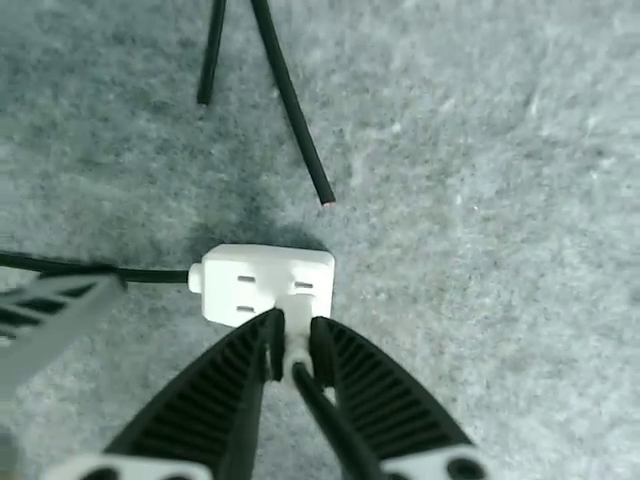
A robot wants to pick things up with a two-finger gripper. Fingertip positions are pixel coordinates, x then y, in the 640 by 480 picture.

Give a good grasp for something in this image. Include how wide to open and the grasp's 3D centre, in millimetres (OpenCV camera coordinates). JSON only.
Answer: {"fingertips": [[269, 146], [338, 116]], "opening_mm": 28, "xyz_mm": [-10, -41, 168]}

